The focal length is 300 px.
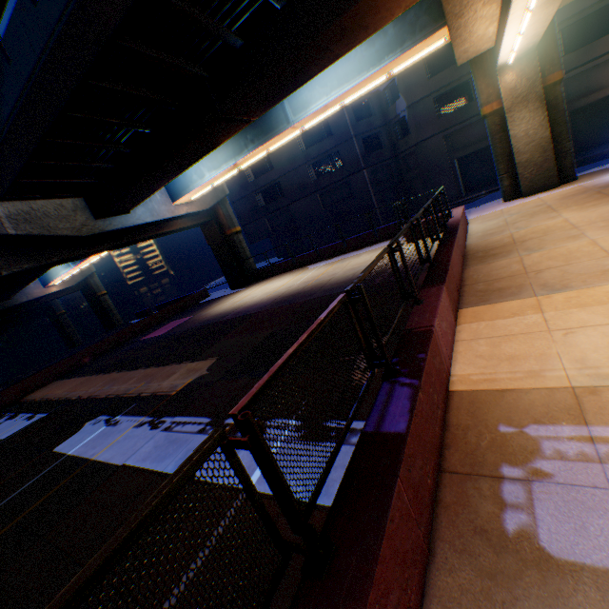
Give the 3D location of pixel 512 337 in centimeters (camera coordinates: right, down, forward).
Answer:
(364, 58, 534)

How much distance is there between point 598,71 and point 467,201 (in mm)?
10642

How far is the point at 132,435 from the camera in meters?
7.64

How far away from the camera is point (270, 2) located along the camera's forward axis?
8375 mm

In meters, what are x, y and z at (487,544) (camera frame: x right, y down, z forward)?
(1.63, 2.13, 2.71)

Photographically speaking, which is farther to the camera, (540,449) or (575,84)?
(575,84)

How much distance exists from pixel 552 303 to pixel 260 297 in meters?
15.1

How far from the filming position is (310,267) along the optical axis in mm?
22203

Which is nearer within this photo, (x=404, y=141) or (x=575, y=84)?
(x=575, y=84)

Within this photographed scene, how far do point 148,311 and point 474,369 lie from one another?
3870cm

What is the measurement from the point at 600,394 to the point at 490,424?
1.29m

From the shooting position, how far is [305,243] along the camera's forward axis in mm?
35406

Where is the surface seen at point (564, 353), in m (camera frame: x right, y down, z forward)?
(3.84, 0.72, 4.49)

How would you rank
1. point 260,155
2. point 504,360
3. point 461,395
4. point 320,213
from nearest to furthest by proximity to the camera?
point 461,395
point 504,360
point 260,155
point 320,213

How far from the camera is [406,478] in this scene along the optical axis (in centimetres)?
275

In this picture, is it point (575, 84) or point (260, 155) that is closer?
point (260, 155)

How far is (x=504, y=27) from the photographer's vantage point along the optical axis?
9.32 m

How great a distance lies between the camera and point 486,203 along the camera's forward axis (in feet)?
68.9

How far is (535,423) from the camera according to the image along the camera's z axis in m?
3.62

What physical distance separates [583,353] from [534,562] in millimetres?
3153

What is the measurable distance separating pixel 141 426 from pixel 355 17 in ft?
40.7

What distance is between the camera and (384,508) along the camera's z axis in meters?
2.36

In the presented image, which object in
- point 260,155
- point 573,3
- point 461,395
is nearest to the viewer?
point 461,395
